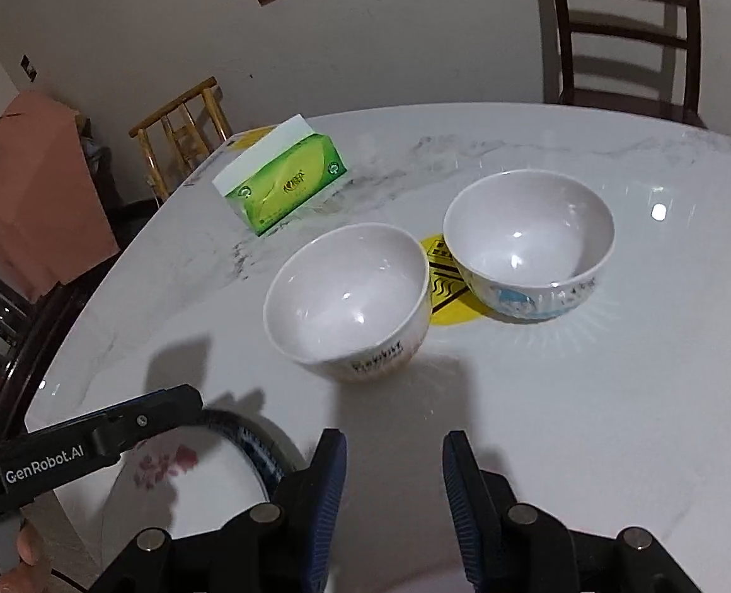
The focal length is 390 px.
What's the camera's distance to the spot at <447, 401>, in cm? Looks like 24 centimetres.
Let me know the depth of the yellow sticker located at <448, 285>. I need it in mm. The camera is 296 millimetres from the yellow sticker located at <448, 285>.
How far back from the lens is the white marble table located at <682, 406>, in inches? Looks like 7 inches.
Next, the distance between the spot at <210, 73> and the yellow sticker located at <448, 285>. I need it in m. Straight line: 1.46 metres.
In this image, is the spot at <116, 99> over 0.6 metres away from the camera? yes
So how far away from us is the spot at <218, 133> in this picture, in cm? 128 centimetres, roughly.
